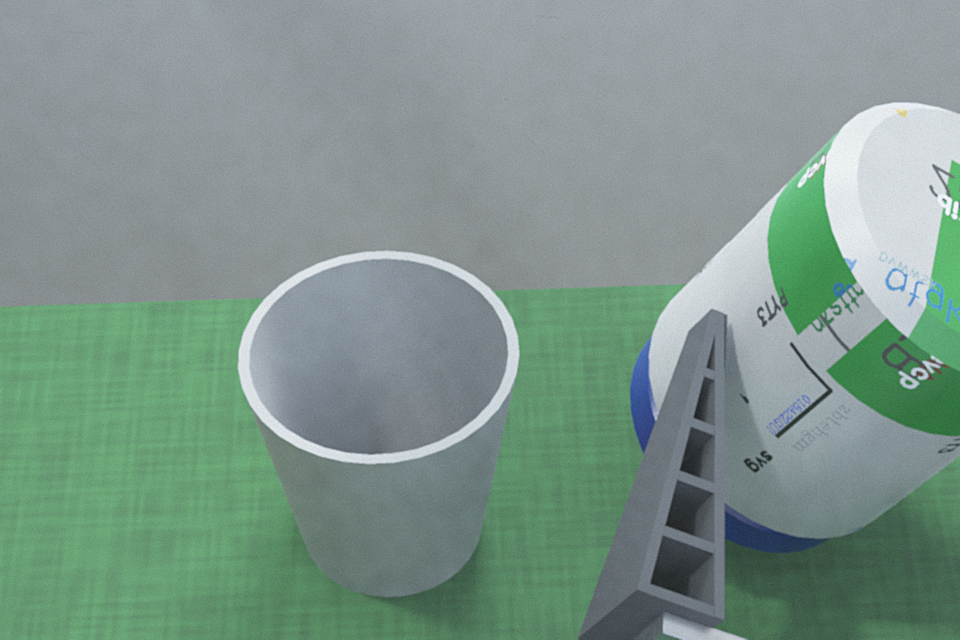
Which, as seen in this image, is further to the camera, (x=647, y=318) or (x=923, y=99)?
(x=923, y=99)

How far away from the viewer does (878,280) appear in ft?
1.797

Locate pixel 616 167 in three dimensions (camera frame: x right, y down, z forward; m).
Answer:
(0.066, -0.074, 1.050)

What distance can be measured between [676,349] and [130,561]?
18.5cm

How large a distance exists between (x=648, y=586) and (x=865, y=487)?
0.343 ft

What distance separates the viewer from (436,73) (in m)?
1.001

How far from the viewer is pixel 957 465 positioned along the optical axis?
0.688 m

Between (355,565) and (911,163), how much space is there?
0.203 meters

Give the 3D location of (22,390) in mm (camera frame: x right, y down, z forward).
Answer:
(-152, 23, 716)

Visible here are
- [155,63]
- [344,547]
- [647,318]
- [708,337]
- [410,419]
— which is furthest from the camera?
[155,63]

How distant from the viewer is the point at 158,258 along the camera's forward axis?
108.8 centimetres

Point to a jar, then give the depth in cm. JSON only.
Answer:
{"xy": [833, 334], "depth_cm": 56.1}

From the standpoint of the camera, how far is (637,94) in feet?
3.328

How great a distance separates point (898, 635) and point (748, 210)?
45.4 cm

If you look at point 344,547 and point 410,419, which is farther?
point 410,419

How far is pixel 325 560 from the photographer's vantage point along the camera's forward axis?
0.653m

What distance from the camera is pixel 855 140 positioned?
570 mm

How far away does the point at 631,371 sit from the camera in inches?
28.23
